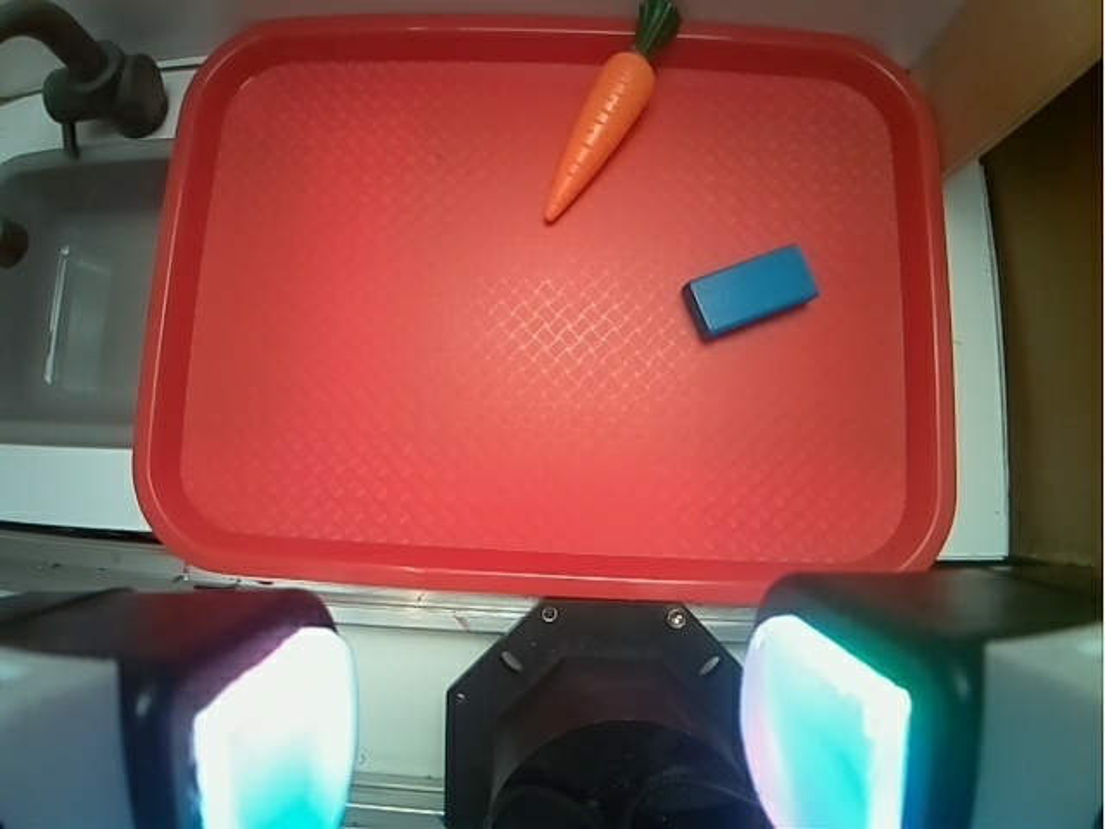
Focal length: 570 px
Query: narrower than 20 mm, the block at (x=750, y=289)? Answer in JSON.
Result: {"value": false}
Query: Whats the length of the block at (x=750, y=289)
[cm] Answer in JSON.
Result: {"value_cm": 7.0}
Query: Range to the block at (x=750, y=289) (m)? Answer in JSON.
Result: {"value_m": 0.301}
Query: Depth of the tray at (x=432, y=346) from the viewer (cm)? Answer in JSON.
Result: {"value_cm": 31.5}
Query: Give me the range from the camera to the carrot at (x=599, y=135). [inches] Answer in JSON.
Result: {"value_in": 12.2}
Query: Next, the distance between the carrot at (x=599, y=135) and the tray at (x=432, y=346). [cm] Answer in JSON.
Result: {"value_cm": 14.8}
